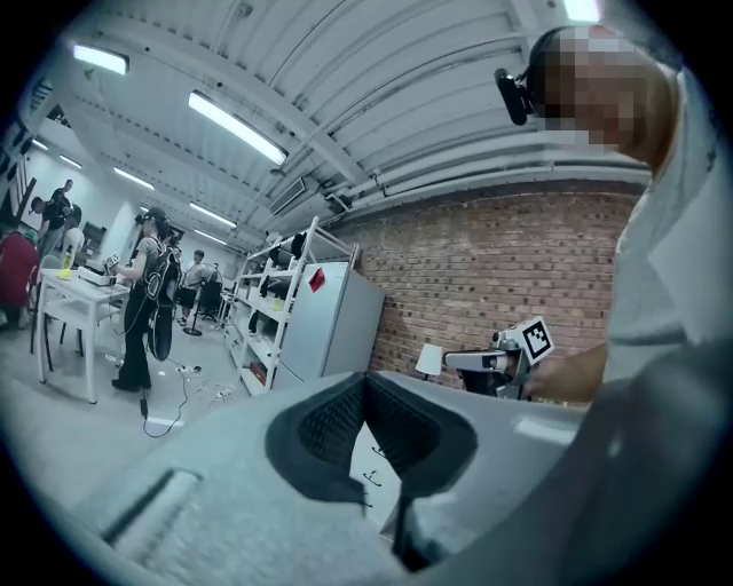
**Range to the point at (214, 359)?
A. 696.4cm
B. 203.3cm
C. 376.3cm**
B.

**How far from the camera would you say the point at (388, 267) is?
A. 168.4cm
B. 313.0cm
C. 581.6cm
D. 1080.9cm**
A.

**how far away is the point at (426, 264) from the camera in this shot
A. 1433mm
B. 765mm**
A.

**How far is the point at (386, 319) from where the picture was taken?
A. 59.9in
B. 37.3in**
A.

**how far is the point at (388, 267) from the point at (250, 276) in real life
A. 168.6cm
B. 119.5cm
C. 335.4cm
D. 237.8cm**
D.

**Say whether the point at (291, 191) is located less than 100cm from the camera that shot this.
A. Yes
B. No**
B.

